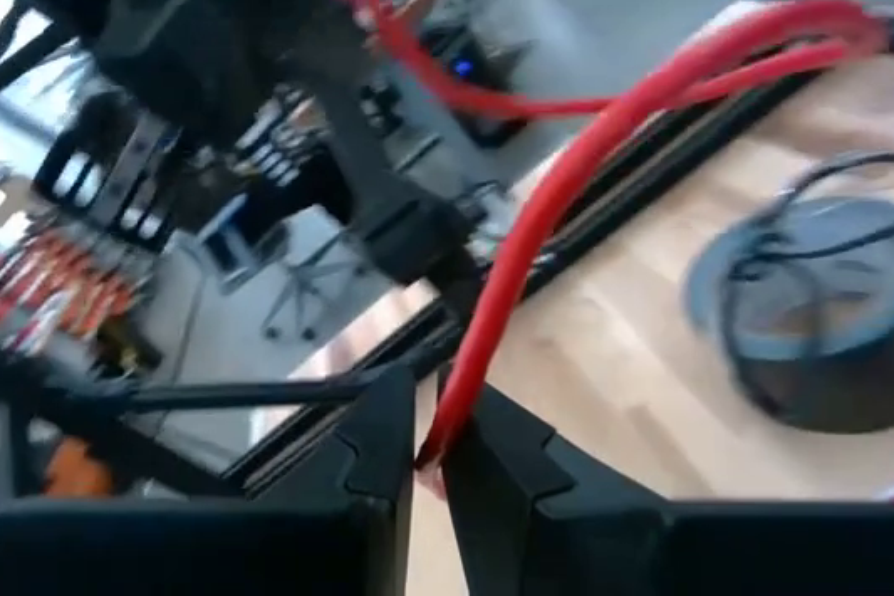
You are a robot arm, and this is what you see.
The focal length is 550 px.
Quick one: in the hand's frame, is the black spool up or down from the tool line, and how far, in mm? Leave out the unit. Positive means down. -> 78
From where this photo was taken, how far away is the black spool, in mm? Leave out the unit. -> 255
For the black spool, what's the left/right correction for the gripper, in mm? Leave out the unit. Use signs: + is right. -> 208
